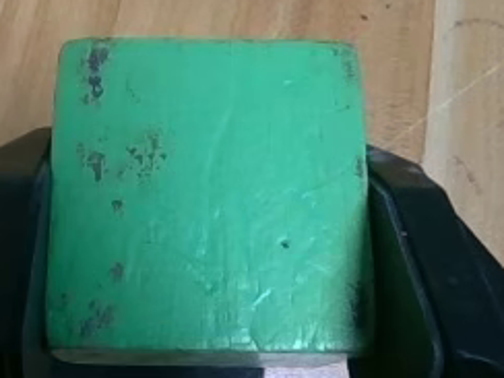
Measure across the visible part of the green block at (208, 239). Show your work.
Physical size ≈ 4.4 cm
Edges: (208, 42), (208, 362)
Size in the image = 362 - 42 = 320 px
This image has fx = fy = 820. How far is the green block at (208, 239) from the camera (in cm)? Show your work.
Depth = focal length · physical size / size in the image = 820 · 4.4 / 320 = 11.3 cm
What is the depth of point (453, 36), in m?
0.22
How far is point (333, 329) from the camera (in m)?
0.10
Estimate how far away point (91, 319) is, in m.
0.10
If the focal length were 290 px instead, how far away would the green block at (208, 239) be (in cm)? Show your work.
Depth = focal length · physical size / size in the image = 290 · 4.4 / 320 = 4.0 cm
